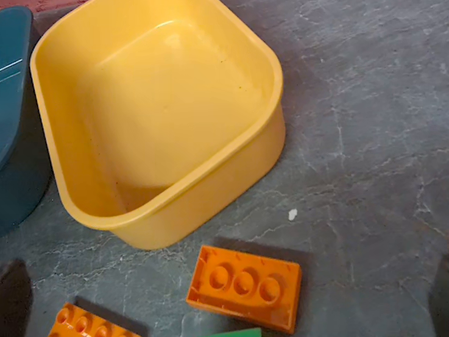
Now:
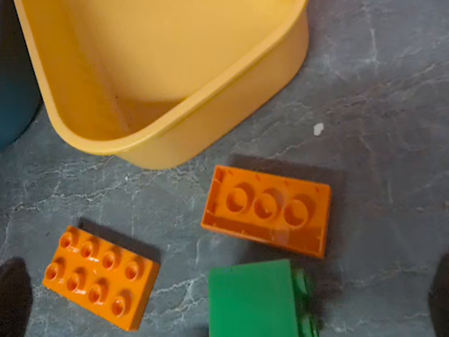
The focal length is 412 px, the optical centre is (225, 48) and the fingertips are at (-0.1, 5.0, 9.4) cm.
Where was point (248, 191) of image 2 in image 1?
[229, 269]
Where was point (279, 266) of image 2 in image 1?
[252, 334]
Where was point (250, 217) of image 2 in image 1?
[229, 294]
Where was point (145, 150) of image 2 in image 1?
[141, 228]
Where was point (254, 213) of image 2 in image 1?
[234, 290]
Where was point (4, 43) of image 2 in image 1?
[23, 129]
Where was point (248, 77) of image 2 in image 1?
[231, 164]
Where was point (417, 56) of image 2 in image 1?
[376, 151]
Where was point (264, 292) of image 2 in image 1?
out of view
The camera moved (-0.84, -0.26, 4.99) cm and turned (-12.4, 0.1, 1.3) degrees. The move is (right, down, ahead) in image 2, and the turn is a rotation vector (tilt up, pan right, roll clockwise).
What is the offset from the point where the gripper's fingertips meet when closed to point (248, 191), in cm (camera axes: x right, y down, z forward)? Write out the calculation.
Match in image 1: (229, 269)
Lens distortion: small, but non-square pixels can throw off triangulation
Depth ~ 22.5 cm
Right of the camera ~ 1.2 cm
Down from the camera ~ 7.3 cm
From the fingertips = (right, down, depth) - fingertips = (1.2, 7.3, 22.5) - (-0.1, 5.0, 9.4) = (1.3, 2.3, 13.1) cm
Is that point where the fingertips would close? no
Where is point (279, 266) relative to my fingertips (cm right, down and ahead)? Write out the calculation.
Match in image 1: (252, 334)
Lens distortion: small, but non-square pixels can throw off triangulation
Depth ~ 18.0 cm
Right of the camera ~ 2.4 cm
Down from the camera ~ 8.9 cm
From the fingertips = (right, down, depth) - fingertips = (2.4, 8.9, 18.0) - (-0.1, 5.0, 9.4) = (2.5, 3.9, 8.6) cm
Is that point where the fingertips would close? no
